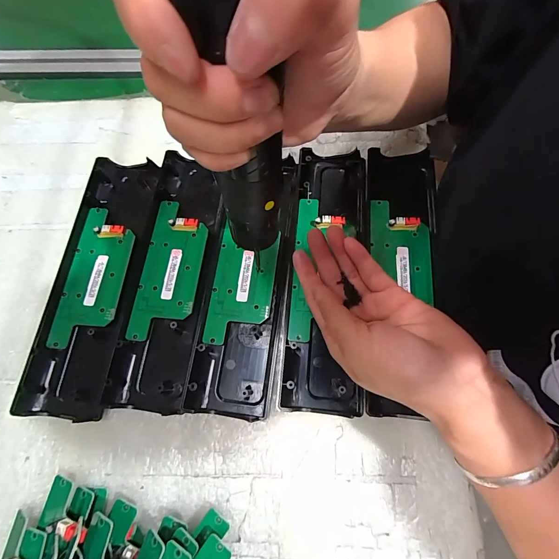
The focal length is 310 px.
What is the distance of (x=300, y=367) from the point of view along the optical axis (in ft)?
0.865

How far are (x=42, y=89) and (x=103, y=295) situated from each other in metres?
0.311

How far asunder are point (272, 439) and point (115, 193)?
0.288m

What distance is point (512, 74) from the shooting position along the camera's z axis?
19.3cm

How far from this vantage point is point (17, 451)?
263 mm

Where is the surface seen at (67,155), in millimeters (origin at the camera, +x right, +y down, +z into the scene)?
(-239, -140, 353)

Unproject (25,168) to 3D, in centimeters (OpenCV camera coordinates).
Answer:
(-28.5, -12.5, 35.4)

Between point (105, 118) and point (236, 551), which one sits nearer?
point (236, 551)

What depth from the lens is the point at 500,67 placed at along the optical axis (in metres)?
0.197

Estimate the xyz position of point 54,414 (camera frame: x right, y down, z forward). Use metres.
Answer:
(-0.186, 0.112, 0.262)

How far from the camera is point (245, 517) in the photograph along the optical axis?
0.237 metres

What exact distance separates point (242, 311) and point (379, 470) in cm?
16.7

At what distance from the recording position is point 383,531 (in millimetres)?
226

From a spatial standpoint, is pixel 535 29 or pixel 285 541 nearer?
pixel 535 29

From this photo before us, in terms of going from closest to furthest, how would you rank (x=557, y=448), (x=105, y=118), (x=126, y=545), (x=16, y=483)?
1. (x=557, y=448)
2. (x=126, y=545)
3. (x=16, y=483)
4. (x=105, y=118)

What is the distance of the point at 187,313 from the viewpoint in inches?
10.95

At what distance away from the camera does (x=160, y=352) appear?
0.900 ft

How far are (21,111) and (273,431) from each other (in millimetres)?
470

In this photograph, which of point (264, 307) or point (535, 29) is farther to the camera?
point (264, 307)

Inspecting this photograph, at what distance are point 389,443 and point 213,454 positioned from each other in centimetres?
14.1

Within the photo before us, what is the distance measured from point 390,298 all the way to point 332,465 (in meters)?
0.141

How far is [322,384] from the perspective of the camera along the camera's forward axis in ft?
0.847

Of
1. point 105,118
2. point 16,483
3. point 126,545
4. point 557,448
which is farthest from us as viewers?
point 105,118
